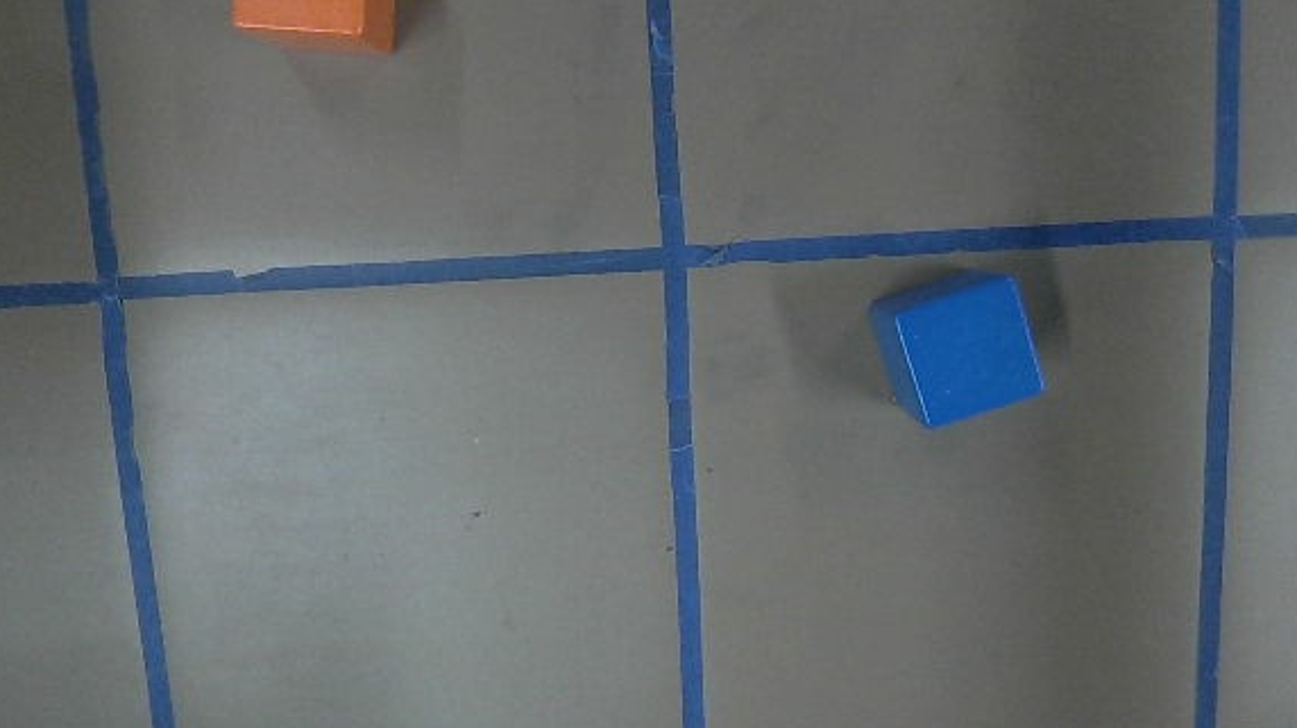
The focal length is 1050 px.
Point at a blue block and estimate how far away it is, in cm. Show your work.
Location: (955, 343)
Opposite edges: (886, 370), (1027, 325)
Size in pixels = √((1027 - 886)² + (370 - 325)²) = 148 px
Physical size ≈ 5.9 cm
Distance = focal length · physical size / size in pixels = 1050 · 5.9 / 148 = 41.9 cm
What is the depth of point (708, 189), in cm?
45.1
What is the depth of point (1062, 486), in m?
0.472
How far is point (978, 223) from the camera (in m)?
0.453
